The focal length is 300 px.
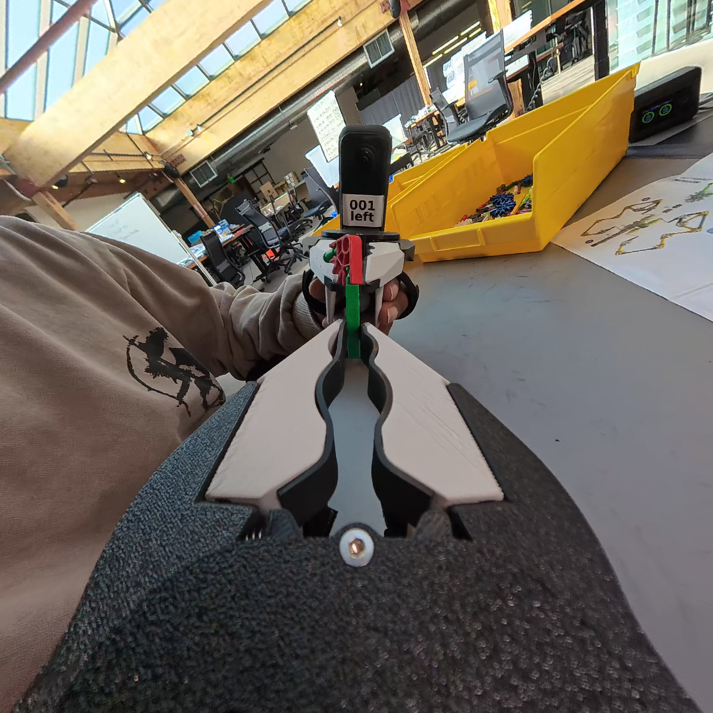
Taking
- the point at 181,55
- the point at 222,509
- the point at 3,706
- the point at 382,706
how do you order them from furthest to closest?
the point at 181,55, the point at 3,706, the point at 222,509, the point at 382,706

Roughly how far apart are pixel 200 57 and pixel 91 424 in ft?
18.783

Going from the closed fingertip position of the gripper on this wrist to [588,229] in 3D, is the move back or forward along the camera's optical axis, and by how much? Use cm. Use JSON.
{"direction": "forward", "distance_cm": 18.1}

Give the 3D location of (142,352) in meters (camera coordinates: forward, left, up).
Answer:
(0.309, 0.222, 0.004)

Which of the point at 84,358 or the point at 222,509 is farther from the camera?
the point at 84,358

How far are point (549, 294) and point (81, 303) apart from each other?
446 mm

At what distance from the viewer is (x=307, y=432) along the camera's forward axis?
79 mm

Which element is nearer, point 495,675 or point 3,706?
point 495,675

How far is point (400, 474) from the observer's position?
0.225 ft

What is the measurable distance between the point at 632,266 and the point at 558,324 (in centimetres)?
8.7

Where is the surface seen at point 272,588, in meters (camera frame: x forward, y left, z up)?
(0.047, 0.013, -0.036)

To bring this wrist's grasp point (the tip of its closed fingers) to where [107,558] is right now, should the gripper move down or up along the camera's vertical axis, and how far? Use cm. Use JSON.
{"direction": "down", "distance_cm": 5.1}

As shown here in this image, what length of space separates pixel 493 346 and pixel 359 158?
0.200 metres

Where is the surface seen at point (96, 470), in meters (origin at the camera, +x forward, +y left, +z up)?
(0.215, 0.186, -0.082)

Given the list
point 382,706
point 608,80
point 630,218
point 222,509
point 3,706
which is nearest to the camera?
point 382,706

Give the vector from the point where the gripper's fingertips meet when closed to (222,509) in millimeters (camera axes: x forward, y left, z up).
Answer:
(-91, 27, -46)

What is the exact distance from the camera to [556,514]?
0.061m

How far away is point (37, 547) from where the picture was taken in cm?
17.5

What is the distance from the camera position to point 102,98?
13.152ft

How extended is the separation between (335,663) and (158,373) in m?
0.337

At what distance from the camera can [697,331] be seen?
19.0cm

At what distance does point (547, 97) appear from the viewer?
4.151 meters

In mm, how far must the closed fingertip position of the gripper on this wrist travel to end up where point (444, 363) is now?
157

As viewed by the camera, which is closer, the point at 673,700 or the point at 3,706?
the point at 673,700

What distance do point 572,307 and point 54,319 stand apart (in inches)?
17.58

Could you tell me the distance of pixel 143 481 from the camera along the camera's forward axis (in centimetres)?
23.5

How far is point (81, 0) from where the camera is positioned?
3.518 m
